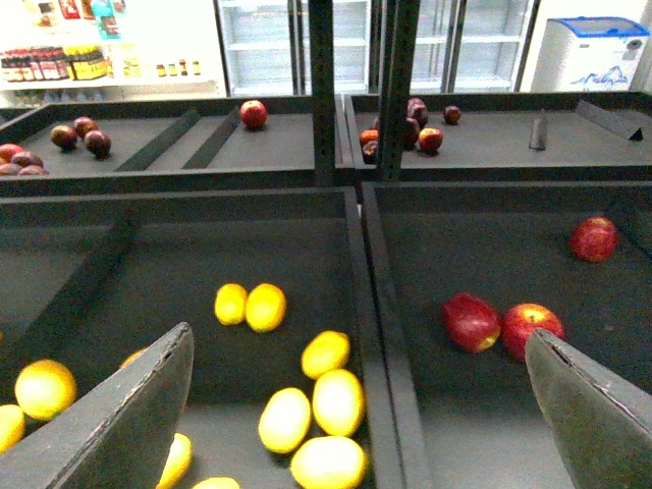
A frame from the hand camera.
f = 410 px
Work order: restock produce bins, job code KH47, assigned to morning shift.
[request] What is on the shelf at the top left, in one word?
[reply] Bottles
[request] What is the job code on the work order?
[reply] The job code is KH47.
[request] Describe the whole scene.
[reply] Dark, mostly empty display bins hold a few scattered yellow and red fruits, with more reddish fruits in the bins further back. Behind them are a stocked shelf, empty-looking glass-fronted shelving and a white and blue box-shaped unit. Two dark, textured gripper fingers reach in from the lower left and right.
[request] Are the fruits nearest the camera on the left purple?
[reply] No, the fruits nearest the camera on the left are yellow.
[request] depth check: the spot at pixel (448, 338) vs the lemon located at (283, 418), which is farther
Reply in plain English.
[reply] The spot at pixel (448, 338) is deeper.
